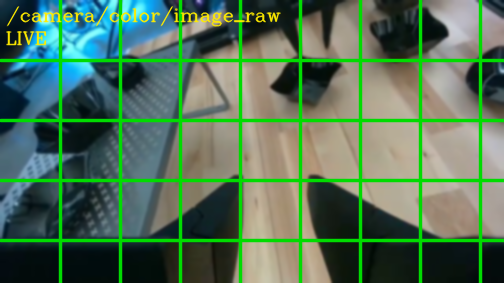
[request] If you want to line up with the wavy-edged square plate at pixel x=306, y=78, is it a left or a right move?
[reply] right
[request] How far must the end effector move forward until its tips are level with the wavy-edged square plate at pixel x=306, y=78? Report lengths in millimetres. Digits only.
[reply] 341
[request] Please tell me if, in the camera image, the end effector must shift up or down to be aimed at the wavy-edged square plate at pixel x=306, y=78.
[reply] up
